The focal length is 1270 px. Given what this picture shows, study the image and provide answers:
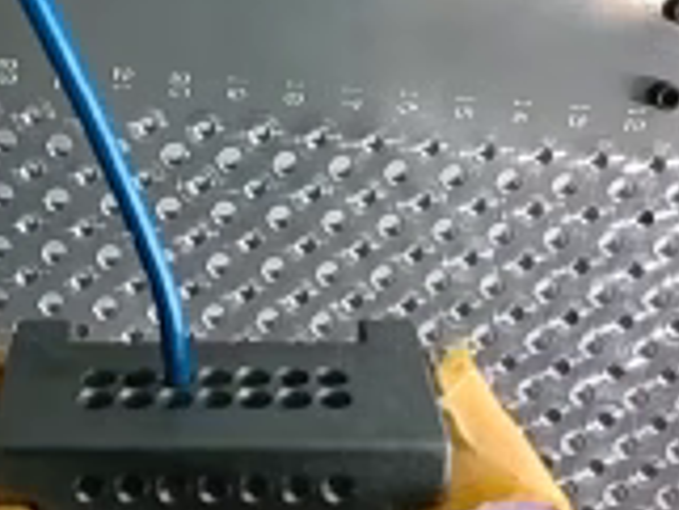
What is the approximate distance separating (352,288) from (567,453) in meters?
0.11

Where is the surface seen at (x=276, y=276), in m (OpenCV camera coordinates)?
(-0.023, 0.008, 0.463)

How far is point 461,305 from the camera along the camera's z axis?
476mm

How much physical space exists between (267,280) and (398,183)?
5.9cm

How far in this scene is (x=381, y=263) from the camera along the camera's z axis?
46.5cm

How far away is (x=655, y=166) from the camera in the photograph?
0.47m

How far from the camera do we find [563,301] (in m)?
0.48

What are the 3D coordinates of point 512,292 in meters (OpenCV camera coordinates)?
(0.063, 0.014, 0.475)

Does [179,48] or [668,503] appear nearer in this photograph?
[179,48]

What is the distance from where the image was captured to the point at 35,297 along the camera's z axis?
45.4 cm

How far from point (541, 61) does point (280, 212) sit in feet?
0.34

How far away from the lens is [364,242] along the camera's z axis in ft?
1.52

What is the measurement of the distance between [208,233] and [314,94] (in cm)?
6.3

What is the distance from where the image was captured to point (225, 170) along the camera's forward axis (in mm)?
446

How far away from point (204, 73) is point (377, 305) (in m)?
0.11

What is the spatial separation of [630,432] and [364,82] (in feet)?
0.56

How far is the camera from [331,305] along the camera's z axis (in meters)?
0.47

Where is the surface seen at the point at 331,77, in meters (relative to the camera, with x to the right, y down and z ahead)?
(-0.003, -0.061, 0.440)

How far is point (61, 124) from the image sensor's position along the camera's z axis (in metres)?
0.43
